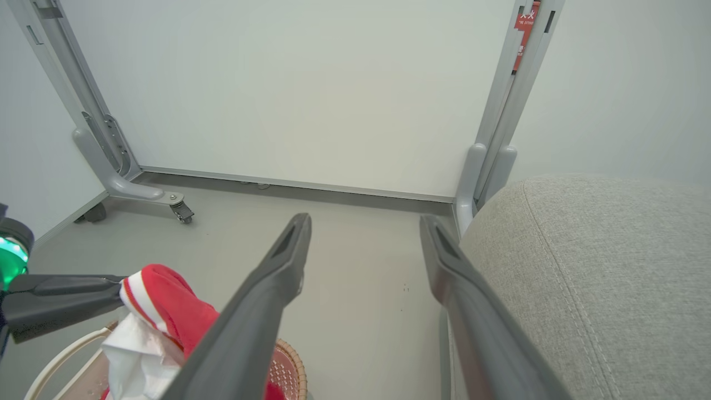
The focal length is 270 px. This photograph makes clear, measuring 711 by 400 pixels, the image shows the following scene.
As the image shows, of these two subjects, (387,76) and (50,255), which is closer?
(387,76)

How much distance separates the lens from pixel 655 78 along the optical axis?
48.5 centimetres

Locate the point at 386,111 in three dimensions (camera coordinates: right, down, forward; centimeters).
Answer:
(7.2, -19.6, 60.9)

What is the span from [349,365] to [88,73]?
0.903m

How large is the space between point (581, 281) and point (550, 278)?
0.022 meters

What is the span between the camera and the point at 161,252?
2.141ft

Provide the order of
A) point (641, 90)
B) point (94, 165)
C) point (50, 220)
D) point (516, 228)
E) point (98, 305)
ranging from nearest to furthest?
1. point (98, 305)
2. point (516, 228)
3. point (641, 90)
4. point (50, 220)
5. point (94, 165)

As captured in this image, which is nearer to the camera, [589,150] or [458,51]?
[458,51]

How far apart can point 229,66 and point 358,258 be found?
1.720 feet

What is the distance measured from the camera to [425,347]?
489mm

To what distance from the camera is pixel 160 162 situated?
79.1 cm

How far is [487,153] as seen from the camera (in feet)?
2.074

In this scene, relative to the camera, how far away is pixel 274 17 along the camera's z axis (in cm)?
52.9

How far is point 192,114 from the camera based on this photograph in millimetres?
681

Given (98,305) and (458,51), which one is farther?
(458,51)

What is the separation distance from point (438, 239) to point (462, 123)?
22.78 inches

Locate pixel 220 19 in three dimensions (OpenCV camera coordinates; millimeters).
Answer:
(-275, -367, 543)

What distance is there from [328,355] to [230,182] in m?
0.640

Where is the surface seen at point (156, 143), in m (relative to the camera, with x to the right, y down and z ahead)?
(-0.556, -0.157, 0.749)

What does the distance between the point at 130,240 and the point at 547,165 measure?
103.9 cm

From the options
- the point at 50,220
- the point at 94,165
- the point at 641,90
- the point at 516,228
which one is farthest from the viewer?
the point at 94,165

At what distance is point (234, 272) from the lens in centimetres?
61.4

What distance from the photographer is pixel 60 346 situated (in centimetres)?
47.5
